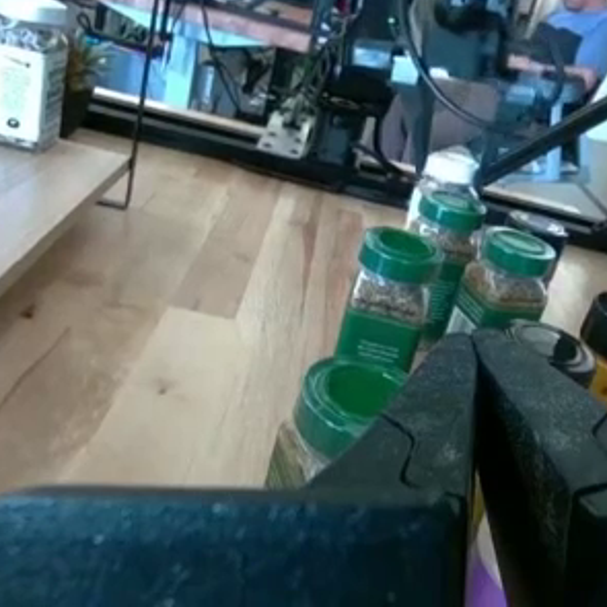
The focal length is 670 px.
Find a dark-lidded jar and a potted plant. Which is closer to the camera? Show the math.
Dark-lidded jar: at (383, 319), depth ≈ 35.3 cm
Potted plant: at (81, 81), depth ≈ 64.9 cm
Comparison: 35.3 < 64.9
Answer: dark-lidded jar
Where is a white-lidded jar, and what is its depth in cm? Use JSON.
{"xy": [31, 44], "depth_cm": 47.1}
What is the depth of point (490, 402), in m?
0.085
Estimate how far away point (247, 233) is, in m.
0.580
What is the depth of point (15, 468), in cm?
28.9
